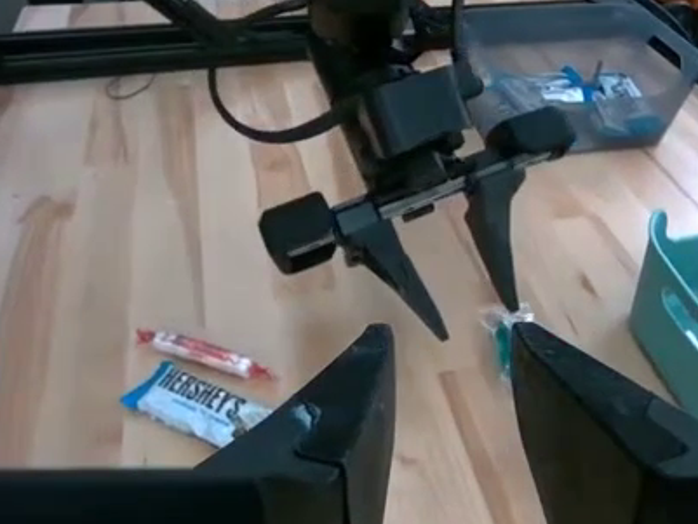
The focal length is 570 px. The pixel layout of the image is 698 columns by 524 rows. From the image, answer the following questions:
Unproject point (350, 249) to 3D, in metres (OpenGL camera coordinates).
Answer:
(0.002, 0.007, -0.315)

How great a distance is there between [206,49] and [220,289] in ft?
1.051

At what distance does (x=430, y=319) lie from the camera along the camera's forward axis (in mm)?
312

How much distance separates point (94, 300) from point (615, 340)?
1.110ft

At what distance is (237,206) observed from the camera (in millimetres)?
450

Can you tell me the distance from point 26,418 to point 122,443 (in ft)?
0.186

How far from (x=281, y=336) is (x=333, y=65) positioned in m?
0.167

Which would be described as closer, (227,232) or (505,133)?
(505,133)

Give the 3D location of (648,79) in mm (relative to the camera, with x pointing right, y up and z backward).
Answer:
(292, 179, -523)

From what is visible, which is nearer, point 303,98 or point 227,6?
point 303,98

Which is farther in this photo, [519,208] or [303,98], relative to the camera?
[303,98]

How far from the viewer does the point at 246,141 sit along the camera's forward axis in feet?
1.677

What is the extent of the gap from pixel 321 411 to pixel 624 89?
56.1cm

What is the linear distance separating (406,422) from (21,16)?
0.649 metres

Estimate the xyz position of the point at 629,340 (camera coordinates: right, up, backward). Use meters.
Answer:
(0.182, -0.051, -0.351)

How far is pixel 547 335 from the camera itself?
0.320 ft

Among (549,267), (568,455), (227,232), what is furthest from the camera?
(227,232)

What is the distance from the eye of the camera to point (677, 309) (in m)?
0.337

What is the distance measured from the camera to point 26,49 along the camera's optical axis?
59.3 cm

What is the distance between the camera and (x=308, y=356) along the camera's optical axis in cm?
35.1

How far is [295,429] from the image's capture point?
0.067 metres

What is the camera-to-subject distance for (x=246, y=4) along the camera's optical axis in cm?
71.7

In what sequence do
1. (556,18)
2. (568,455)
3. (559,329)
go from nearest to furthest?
(568,455)
(559,329)
(556,18)
